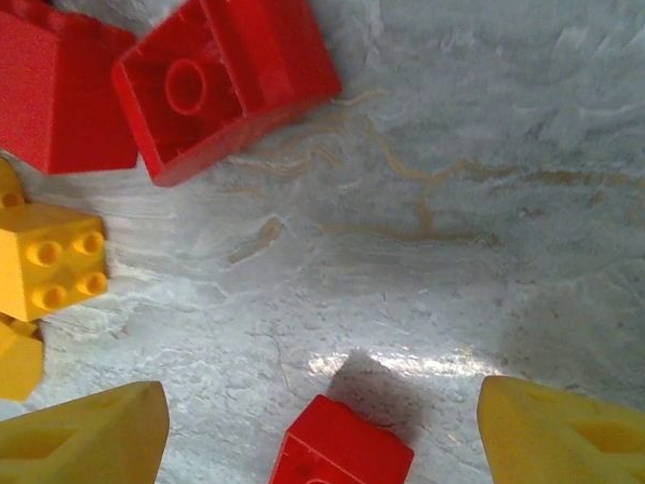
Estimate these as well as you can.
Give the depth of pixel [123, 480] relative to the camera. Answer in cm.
approximately 7.5 centimeters
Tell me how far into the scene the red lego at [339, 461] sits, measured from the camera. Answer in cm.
approximately 10.4 centimeters
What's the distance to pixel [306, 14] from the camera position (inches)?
approximately 3.9 inches
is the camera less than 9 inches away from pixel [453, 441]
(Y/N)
Y
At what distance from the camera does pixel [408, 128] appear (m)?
approximately 0.103 meters
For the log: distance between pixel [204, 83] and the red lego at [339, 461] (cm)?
approximately 9.8 centimeters
